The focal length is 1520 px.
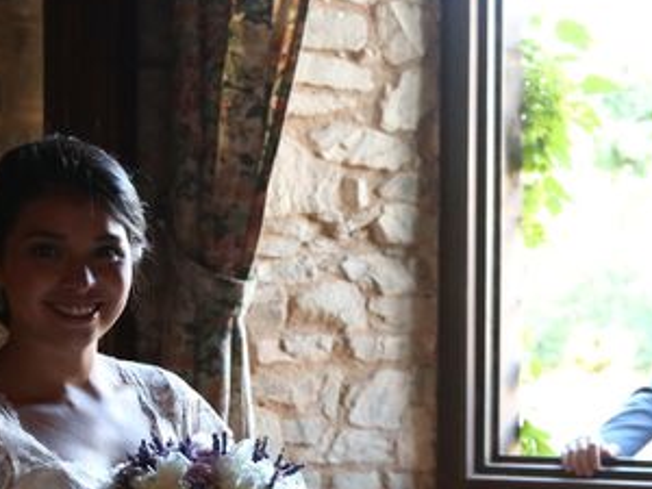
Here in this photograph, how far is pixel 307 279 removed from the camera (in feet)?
11.5

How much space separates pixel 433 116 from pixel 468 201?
23 centimetres

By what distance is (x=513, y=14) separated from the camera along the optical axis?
3.80 m

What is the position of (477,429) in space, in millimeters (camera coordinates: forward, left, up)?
(3656, -367, -449)

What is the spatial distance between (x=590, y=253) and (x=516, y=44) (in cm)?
488

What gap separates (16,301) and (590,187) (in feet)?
21.0

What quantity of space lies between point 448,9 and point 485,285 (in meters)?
0.67

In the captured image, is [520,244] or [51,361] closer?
[51,361]

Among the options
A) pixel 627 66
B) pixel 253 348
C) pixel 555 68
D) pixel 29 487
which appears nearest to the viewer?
pixel 29 487

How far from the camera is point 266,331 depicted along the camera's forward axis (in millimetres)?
3455

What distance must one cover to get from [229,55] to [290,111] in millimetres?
284

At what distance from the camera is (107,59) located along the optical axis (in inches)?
138

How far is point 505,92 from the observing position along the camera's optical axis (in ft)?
12.4

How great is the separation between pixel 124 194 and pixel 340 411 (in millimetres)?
1518

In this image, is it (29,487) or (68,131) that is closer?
(29,487)

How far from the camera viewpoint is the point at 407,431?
3.62 metres

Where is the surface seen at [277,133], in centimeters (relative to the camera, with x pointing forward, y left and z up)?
(322, 10, 23)

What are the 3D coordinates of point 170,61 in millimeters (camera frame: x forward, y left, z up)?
(3538, 353, 415)

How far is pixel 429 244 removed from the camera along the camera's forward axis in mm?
3680

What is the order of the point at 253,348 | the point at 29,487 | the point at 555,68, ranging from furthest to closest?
the point at 555,68
the point at 253,348
the point at 29,487

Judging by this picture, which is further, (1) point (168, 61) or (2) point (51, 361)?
(1) point (168, 61)

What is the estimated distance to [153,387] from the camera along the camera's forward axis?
7.59 feet

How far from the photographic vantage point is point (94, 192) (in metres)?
2.08
